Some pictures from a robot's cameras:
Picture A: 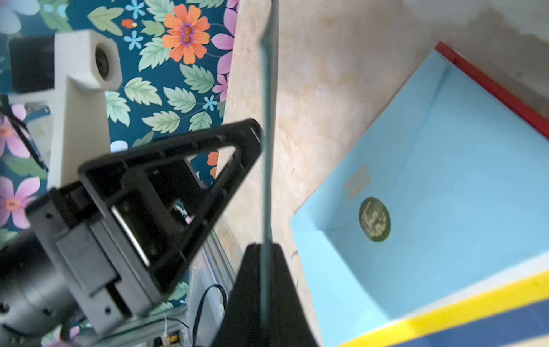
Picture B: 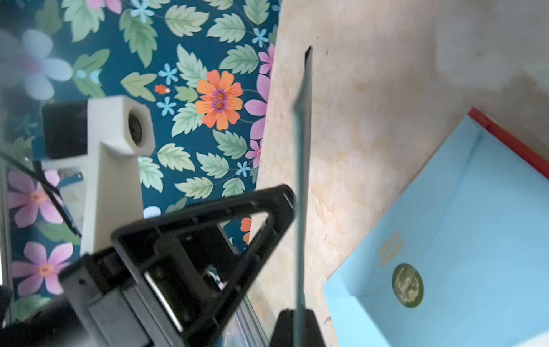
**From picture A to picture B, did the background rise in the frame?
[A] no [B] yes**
A

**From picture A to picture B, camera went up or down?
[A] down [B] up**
B

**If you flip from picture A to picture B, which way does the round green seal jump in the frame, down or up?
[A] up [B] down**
B

